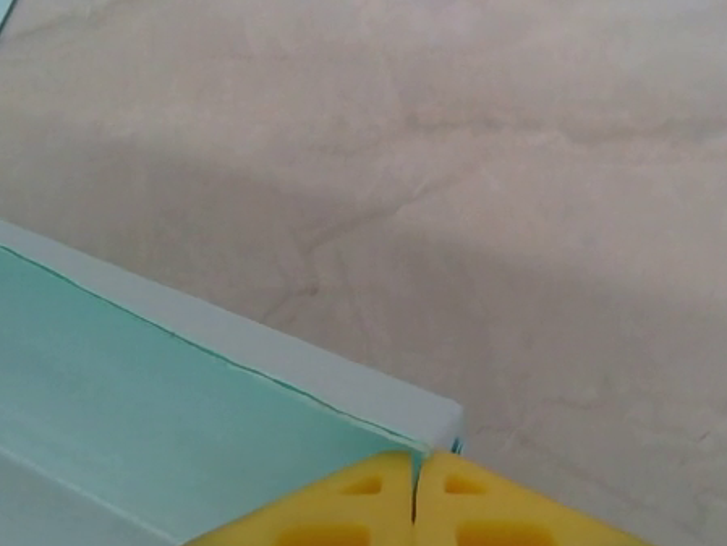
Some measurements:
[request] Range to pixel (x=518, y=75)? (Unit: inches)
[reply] around 10.3 inches
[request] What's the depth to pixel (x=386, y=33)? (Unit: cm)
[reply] around 28.0 centimetres
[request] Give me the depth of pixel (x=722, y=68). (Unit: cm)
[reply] around 24.8 centimetres
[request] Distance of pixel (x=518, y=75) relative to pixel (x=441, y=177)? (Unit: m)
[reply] around 0.060 metres
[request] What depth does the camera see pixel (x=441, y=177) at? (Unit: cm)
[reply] around 24.5 centimetres
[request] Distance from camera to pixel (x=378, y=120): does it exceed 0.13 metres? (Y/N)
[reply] Y
